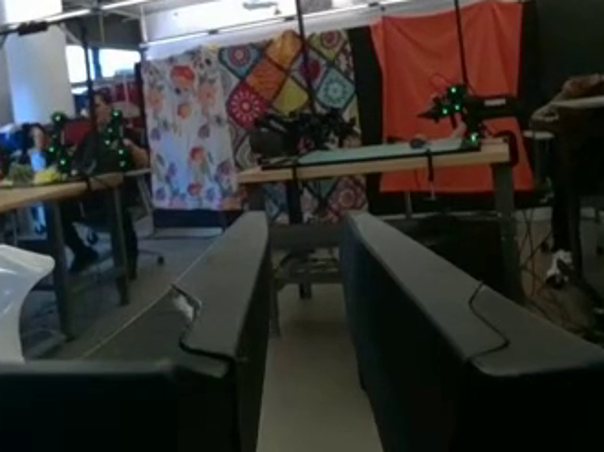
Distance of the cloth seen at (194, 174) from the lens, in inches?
about 208.0in
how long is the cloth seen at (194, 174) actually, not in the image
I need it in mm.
about 1339mm
